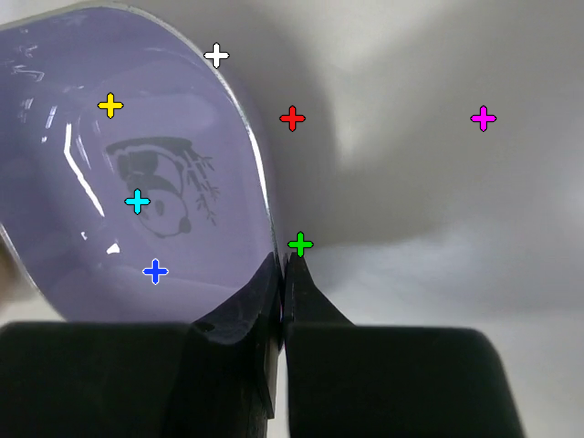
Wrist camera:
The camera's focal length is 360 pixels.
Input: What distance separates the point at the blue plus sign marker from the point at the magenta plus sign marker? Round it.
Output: The real-world distance between the point at the blue plus sign marker and the point at the magenta plus sign marker is approximately 17 centimetres.
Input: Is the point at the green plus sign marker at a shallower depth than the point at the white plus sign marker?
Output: nope
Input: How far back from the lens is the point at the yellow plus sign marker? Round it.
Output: The point at the yellow plus sign marker has a depth from the camera of 16 centimetres.
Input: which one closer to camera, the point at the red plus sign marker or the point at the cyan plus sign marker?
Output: The nearer to the camera, of the point at the red plus sign marker and the point at the cyan plus sign marker, is the point at the red plus sign marker.
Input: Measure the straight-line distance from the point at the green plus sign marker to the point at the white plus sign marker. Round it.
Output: The straight-line distance between the point at the green plus sign marker and the point at the white plus sign marker is 8 centimetres.
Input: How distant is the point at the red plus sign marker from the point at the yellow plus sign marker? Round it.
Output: Taking depth into account, the point at the yellow plus sign marker and the point at the red plus sign marker are 8 centimetres apart.
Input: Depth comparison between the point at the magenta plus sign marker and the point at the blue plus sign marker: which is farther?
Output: Of the point at the magenta plus sign marker and the point at the blue plus sign marker, the more distant from the viewpoint is the point at the blue plus sign marker.
